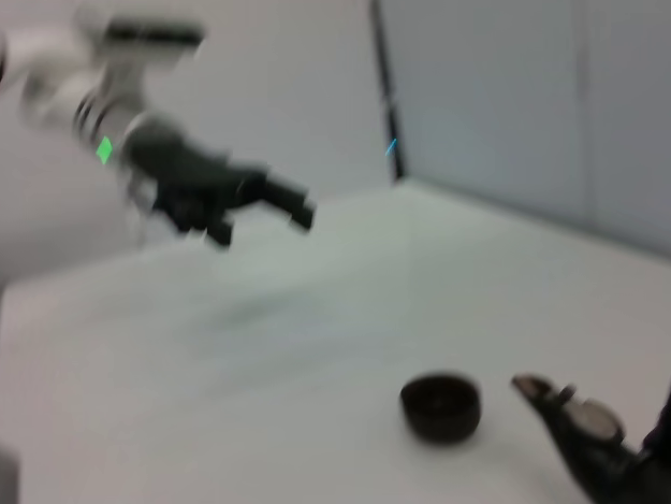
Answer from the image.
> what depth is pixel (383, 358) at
50.0 cm
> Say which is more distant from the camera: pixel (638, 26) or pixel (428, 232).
pixel (428, 232)
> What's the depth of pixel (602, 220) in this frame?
69.0 cm
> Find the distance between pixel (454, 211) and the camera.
81.1 cm
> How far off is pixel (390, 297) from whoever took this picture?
60.2 cm
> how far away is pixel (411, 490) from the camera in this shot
36.5 cm
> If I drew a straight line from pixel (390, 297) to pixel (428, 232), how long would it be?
17.2 cm
